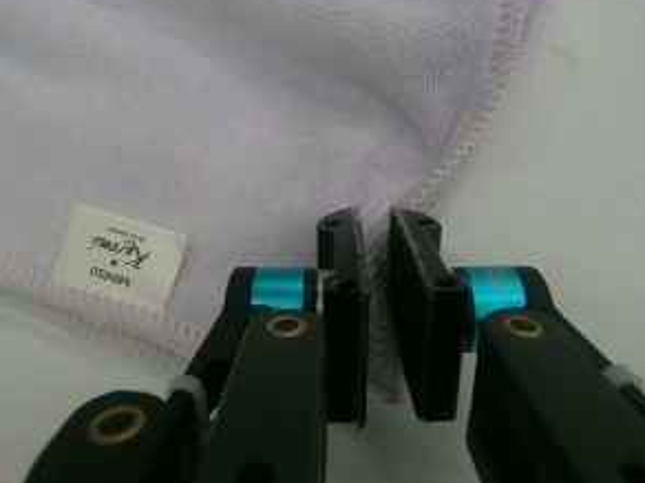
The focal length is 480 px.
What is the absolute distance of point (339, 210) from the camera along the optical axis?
9.8cm

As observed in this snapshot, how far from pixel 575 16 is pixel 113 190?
150mm

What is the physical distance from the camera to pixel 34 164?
13.6cm

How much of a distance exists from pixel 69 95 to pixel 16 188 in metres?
0.032

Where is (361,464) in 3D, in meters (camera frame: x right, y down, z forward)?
(0.008, 0.044, 0.094)

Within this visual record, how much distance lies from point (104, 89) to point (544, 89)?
0.417 feet

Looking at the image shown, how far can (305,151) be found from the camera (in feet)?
0.383

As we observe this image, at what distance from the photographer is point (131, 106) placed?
0.430ft

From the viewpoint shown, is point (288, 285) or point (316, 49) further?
point (316, 49)

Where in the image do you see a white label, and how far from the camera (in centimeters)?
[118, 259], 12.0 centimeters

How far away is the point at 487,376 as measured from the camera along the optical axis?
68mm

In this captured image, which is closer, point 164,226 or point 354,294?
point 354,294

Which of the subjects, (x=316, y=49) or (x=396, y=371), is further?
(x=316, y=49)

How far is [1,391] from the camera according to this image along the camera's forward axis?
0.349 ft

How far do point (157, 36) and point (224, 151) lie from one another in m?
0.053

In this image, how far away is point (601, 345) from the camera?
0.101 m

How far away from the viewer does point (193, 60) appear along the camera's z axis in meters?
0.138

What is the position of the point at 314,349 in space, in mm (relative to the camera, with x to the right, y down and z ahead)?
(-1, 14, 64)

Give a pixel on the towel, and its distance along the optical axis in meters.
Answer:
[188,78], 0.134 meters
